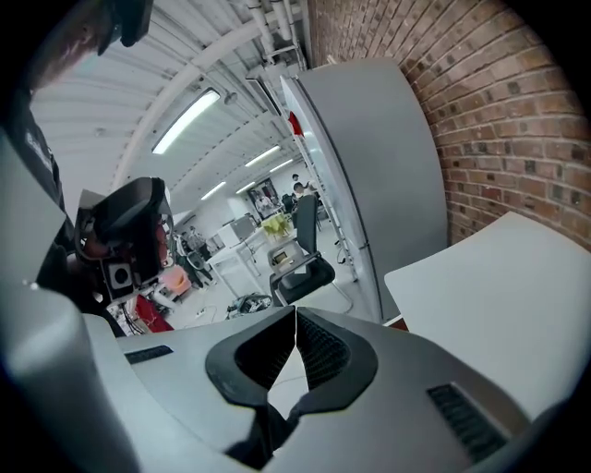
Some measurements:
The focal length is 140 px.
Query: Find the distance between the point at x=391, y=217 and the camera.
Result: about 0.56 m
Query: Looking at this photo, what's the depth of the point at x=366, y=303?
Result: about 1.07 m
Query: Compute the depth of the point at x=251, y=169 in camera coordinates.
Result: about 3.81 m
Query: Give the depth of the point at x=299, y=164 relative to the camera.
Result: about 3.88 m
Query: Is the point at x=376, y=297 less than 0.31 m out from the lens? Write 1 for yes and 0 for no.
Result: 0
Query: How much farther than the point at x=204, y=129 is the point at x=193, y=218 from the camera?
Result: about 2.21 m
Query: Judging from the image, how far is the point at x=366, y=303 from the point at x=391, y=217?
Result: about 0.86 m
Query: Next, the distance between the point at x=251, y=169 and the point at x=204, y=129.
Result: about 2.02 m
